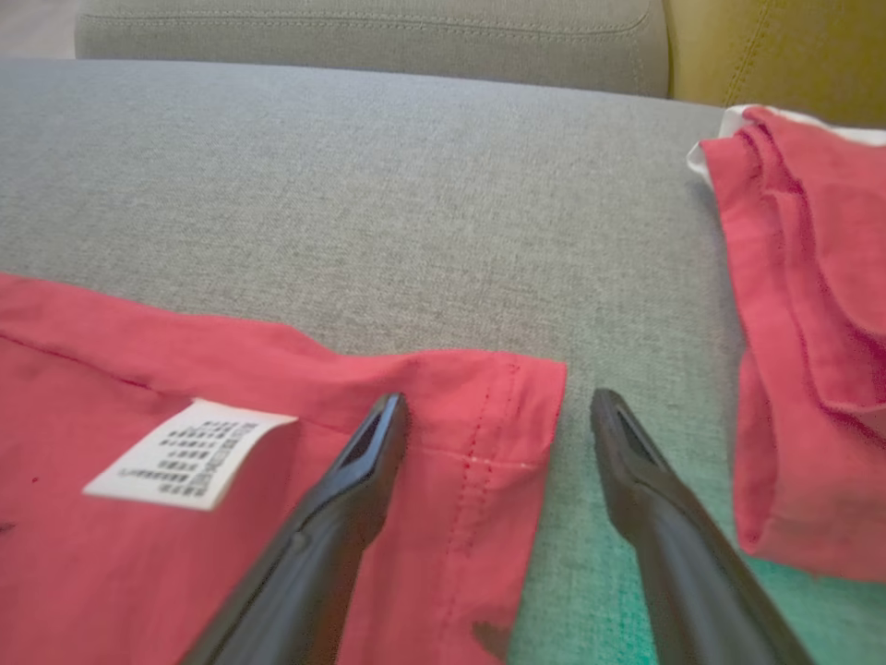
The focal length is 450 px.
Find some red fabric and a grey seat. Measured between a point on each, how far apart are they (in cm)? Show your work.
Red fabric: pixel (58, 575), depth ≈ 9.0 cm
Grey seat: pixel (587, 44), depth ≈ 36.2 cm
Gap across the image ≈ 34.8 cm
Depth gap = 36.2 - 9.0 = 27.2 cm
Straight-line distance = √(gap across the image² + depth gap²) = √(34.8² + 27.2²) = 44.2 cm
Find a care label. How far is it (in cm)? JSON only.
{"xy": [177, 467], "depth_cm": 8.3}
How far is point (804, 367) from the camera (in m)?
0.098
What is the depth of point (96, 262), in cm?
14.0
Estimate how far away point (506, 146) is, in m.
0.183
